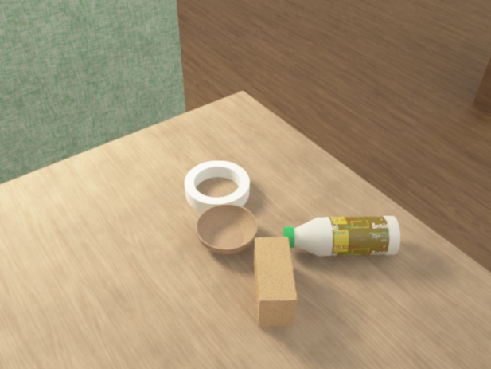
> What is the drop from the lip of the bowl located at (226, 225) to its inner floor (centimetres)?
Approx. 2.5 cm
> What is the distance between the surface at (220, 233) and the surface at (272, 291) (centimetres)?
Approx. 16.8 cm
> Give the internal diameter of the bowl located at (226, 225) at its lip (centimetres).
Approx. 8.7 cm
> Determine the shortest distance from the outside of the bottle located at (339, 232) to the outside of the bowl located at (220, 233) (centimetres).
Approx. 3.8 cm
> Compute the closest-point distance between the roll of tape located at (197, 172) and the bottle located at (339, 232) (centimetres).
Approx. 9.5 cm
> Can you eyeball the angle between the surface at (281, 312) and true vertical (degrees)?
Approx. 0°
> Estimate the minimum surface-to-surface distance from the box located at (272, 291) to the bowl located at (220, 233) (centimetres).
Approx. 1.8 cm
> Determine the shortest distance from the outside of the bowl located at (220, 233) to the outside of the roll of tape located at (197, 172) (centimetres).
Approx. 0.4 cm
